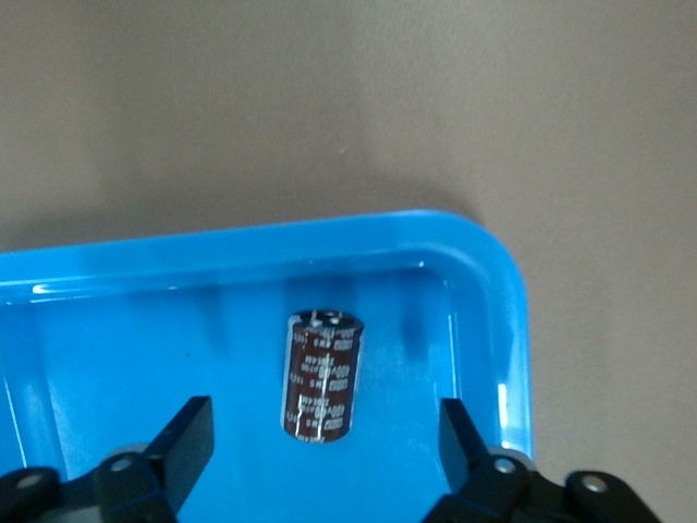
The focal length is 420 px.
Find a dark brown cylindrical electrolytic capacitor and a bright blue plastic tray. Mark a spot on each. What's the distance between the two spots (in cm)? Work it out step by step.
Dark brown cylindrical electrolytic capacitor: at (323, 375), depth ≈ 15.8 cm
Bright blue plastic tray: at (494, 283), depth ≈ 14.4 cm
Difference across the image ≈ 6.9 cm
Depth difference = 15.8 - 14.4 = 1.4 cm
Total distance = √(difference across the image² + depth difference²) = √(6.9² + 1.4²) = 7.0 cm
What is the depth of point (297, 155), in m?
0.177
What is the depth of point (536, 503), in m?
0.100
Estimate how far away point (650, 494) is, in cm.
18.5
